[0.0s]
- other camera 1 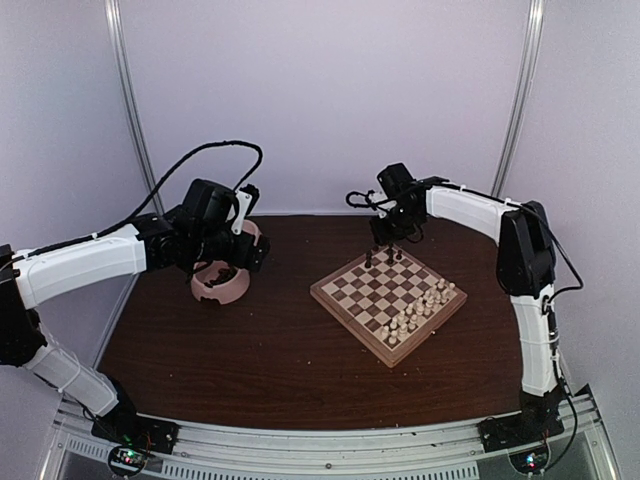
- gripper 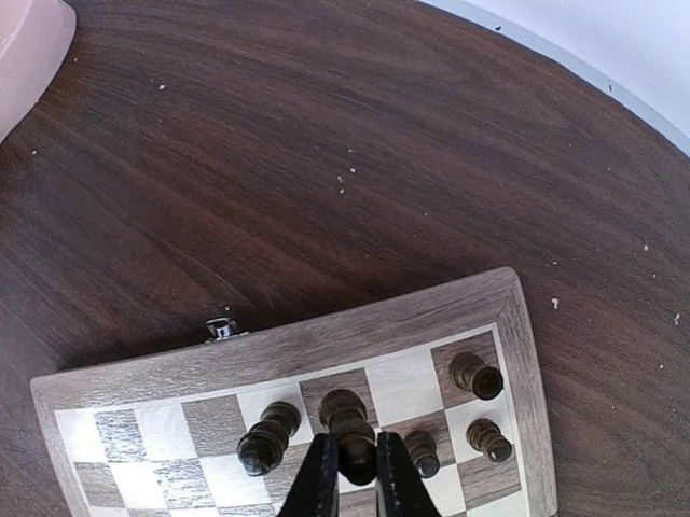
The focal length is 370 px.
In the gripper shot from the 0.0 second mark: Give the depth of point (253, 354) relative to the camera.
159 millimetres
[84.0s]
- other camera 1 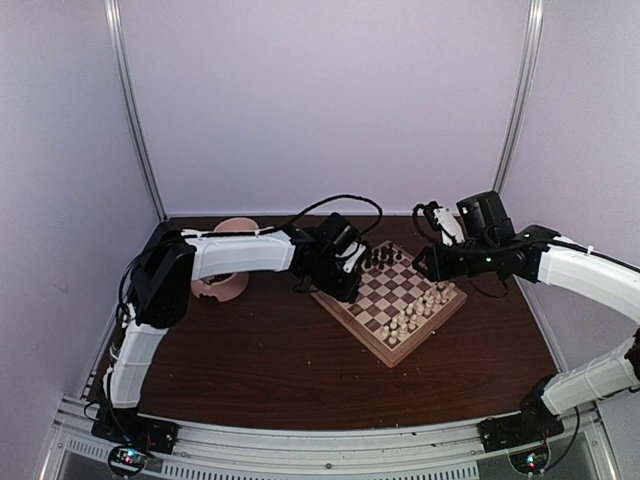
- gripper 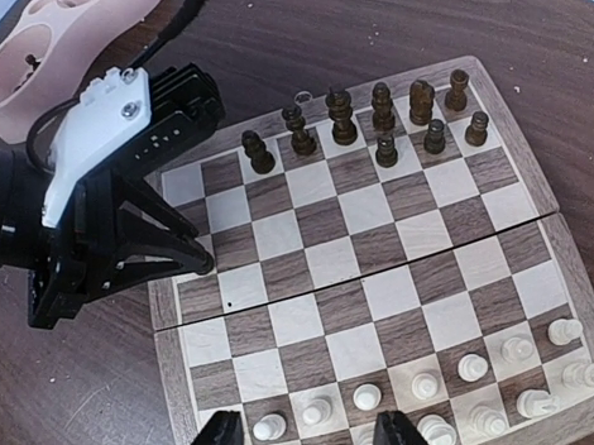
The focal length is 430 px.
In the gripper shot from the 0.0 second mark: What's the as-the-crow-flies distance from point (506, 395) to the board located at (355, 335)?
79 millimetres
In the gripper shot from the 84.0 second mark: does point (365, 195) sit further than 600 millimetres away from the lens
no
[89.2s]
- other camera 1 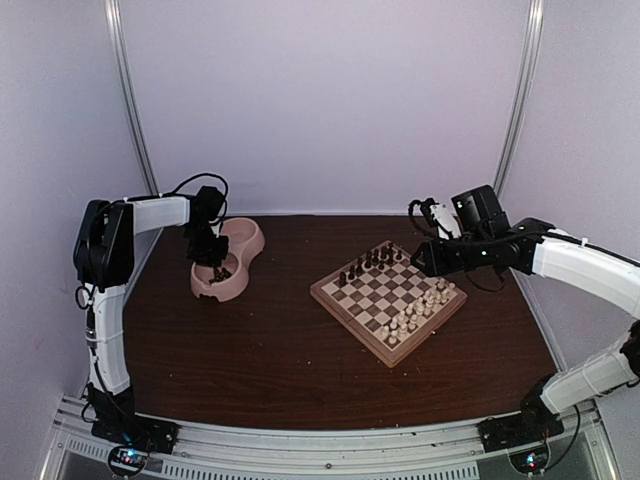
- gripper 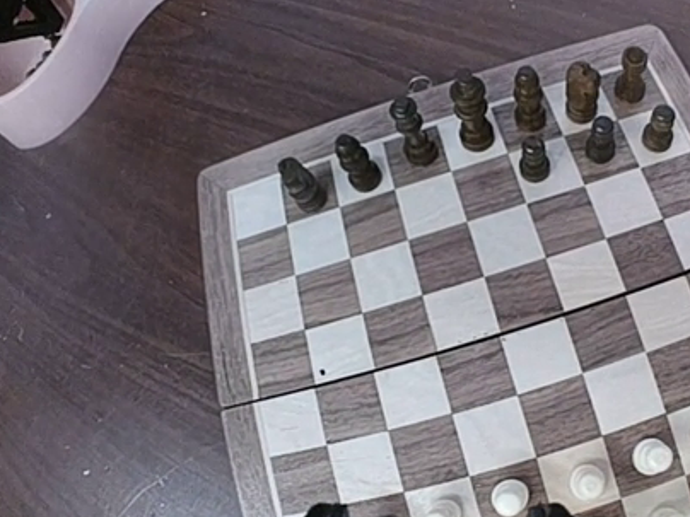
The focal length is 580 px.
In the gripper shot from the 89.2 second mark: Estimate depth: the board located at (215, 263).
319 millimetres
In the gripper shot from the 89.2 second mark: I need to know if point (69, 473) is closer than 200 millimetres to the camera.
no
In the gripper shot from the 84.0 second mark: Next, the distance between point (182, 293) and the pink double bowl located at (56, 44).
321 millimetres
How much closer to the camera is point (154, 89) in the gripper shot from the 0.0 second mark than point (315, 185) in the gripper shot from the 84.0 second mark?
90 millimetres
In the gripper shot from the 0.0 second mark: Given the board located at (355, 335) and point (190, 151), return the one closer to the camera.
the board located at (355, 335)
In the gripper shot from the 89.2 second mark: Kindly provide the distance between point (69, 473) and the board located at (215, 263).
179 millimetres
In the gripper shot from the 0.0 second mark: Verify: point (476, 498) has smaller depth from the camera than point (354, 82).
yes
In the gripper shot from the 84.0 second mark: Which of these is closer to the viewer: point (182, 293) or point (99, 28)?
point (182, 293)
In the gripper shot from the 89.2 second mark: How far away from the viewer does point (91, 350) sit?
361 millimetres
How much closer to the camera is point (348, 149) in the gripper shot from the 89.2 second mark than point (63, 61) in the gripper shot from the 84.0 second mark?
132 millimetres
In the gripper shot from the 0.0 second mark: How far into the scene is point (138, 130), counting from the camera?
201 millimetres
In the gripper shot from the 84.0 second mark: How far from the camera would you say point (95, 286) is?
204 millimetres
